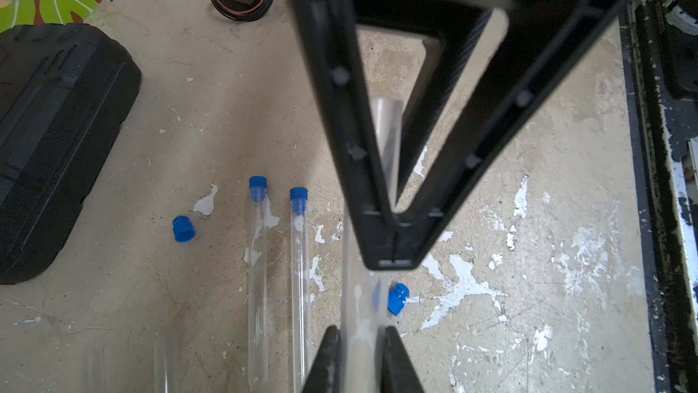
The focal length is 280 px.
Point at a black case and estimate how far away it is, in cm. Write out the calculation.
Pixel: (53, 78)
Opposite edges: (53, 24), (53, 259)
Span in the image = 259 − 24 = 235 px
Real span ≈ 22.8 cm
Depth = focal length × real span / span in the image = 280 × 22.8 / 235 = 27.2 cm
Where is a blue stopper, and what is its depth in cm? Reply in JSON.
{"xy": [182, 224], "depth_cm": 25.3}
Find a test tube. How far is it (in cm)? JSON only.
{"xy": [259, 200], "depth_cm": 26.1}
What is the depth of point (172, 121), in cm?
31.7
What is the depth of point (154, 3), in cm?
40.8
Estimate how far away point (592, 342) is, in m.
0.201
